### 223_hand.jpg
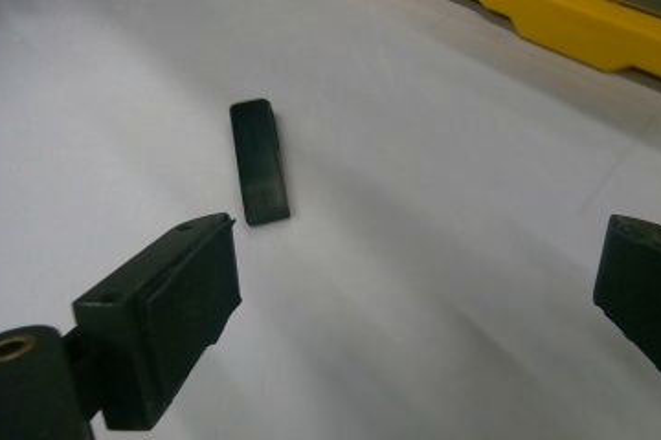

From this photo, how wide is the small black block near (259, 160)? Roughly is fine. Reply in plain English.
For the small black block near (259, 160), the width is 0.02 m.
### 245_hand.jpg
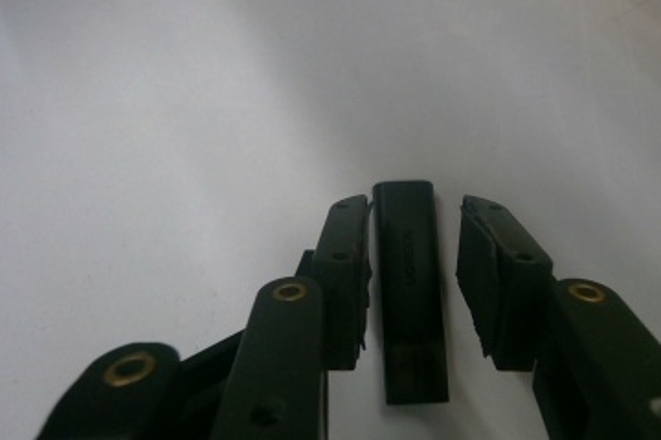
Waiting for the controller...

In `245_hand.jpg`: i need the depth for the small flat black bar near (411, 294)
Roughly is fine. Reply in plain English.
The distance between the lens and the small flat black bar near (411, 294) is 0.11 m.
